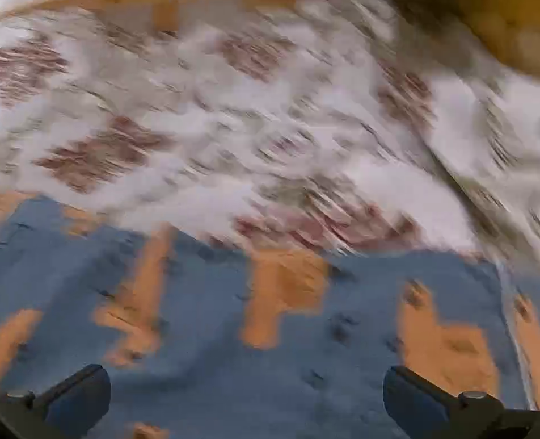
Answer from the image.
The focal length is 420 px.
(1) Figure out whether the spot at (x=261, y=53) or the spot at (x=360, y=284) is nearer the camera. Use a full sentence.
Solution: Weighing the spot at (x=360, y=284) against the spot at (x=261, y=53) for camera distance, the nearer is the spot at (x=360, y=284).
(2) Can you tell how far the spot at (x=480, y=376) is from the camera? Use a full sentence.
Solution: The depth at the spot at (x=480, y=376) is 167 mm.
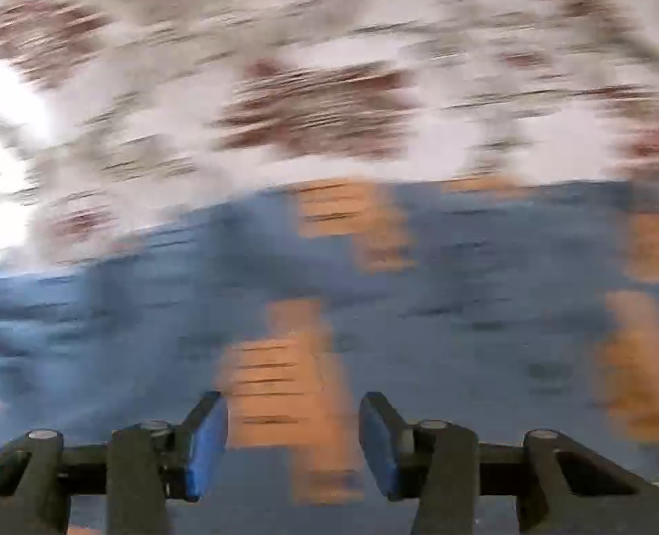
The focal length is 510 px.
(3) Figure out whether the spot at (x=101, y=178) or the spot at (x=201, y=354) is nearer the camera. Use a full sentence.
Solution: Weighing the spot at (x=201, y=354) against the spot at (x=101, y=178) for camera distance, the nearer is the spot at (x=201, y=354).
(4) Can you tell how far the spot at (x=553, y=450) is from the camera? Use a full sentence.
Solution: The depth at the spot at (x=553, y=450) is 85 mm.
